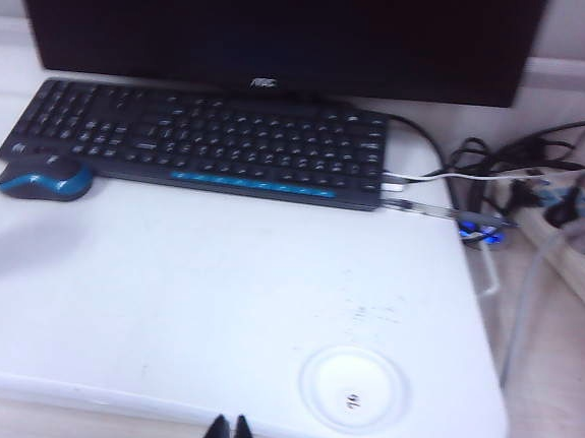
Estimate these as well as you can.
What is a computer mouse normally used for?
Moving the on-screen pointer
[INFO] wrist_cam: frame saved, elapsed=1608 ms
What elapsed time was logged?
1608 ms
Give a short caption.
A white desk with a monitor, a dark keyboard, a mouse and tangled cables at the side.
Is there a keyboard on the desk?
Yes, there is.
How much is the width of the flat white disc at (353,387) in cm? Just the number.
7.6
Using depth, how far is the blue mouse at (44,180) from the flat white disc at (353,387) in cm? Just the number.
36.4
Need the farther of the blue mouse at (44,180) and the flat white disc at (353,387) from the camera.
blue mouse
